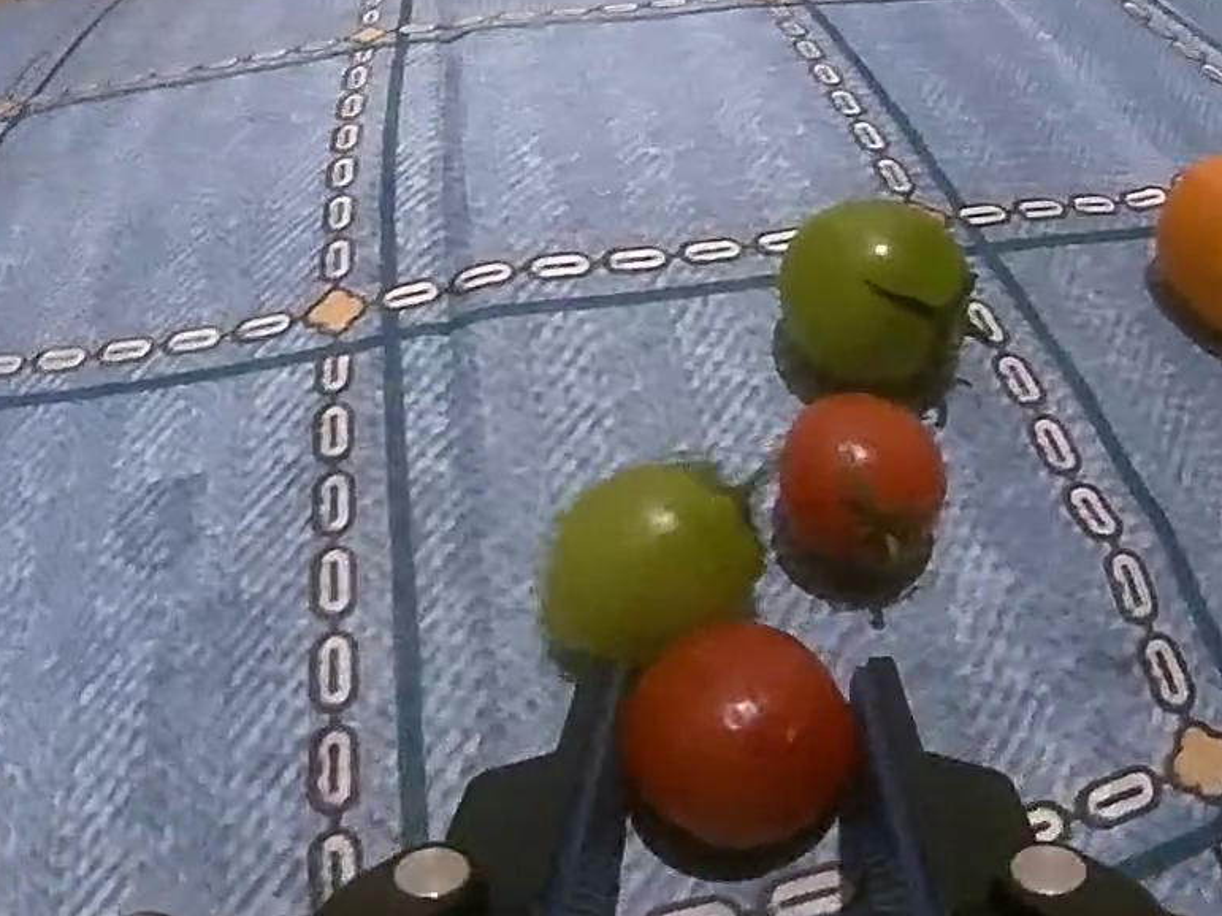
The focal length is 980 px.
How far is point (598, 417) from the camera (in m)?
0.169
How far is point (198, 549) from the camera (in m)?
0.145
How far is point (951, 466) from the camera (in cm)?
16.5
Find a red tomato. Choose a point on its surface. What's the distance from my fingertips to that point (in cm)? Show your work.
Where the fingertips would meet: pixel (730, 701), depth ~ 13.1 cm
Red tomato: pixel (737, 734), depth ~ 10.8 cm
Forward = object depth - fingertip depth = 10.8 - 13.1 = -2.3 cm
Right of the fingertips ~ 0.1 cm
Down from the fingertips ~ -0.2 cm
Distance = sqrt(forward**2 + right**2 + down**2) = sqrt((-2.3)**2 + 0.1**2 + (-0.2)**2) = 2.3 cm
